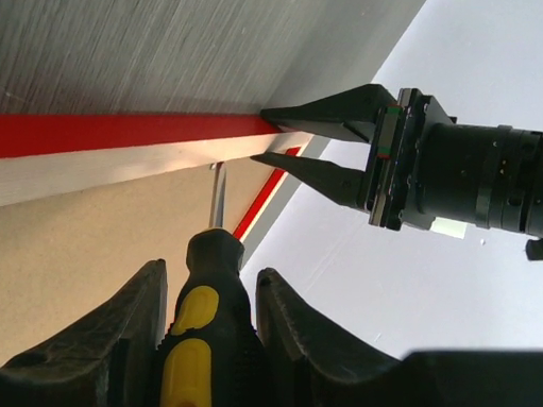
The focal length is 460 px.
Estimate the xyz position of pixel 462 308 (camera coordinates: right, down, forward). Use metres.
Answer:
(0.250, 0.139, 0.634)

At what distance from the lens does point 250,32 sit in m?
0.220

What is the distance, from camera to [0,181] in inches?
4.26

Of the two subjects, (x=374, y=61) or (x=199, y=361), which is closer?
(x=199, y=361)

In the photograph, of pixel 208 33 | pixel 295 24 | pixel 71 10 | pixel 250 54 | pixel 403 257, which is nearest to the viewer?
pixel 71 10

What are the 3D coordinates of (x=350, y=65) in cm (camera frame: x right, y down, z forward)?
(7.1, -12.7, 43.5)

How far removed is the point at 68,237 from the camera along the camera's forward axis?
19.0 cm

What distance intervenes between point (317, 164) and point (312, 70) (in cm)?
10.0

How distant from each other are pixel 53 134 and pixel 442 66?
0.549 metres

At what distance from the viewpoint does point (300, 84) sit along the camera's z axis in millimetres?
341

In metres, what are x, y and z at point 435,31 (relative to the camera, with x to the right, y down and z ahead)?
(0.194, -0.206, 0.577)

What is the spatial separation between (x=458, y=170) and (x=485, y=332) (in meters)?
0.451

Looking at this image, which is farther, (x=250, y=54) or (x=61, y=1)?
(x=250, y=54)

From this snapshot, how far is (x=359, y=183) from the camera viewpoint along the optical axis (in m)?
0.268

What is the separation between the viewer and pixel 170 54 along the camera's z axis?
0.570 feet

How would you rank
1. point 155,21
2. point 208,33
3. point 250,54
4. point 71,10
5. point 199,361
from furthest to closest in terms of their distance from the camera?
point 250,54 → point 208,33 → point 155,21 → point 71,10 → point 199,361

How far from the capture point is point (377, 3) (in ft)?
1.245

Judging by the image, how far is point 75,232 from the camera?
0.634ft

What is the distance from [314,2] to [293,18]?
0.021 metres

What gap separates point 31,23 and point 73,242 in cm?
11.0

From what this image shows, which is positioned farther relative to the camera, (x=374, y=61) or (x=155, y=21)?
(x=374, y=61)

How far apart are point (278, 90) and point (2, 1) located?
22.2 cm

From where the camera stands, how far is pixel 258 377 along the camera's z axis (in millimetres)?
104
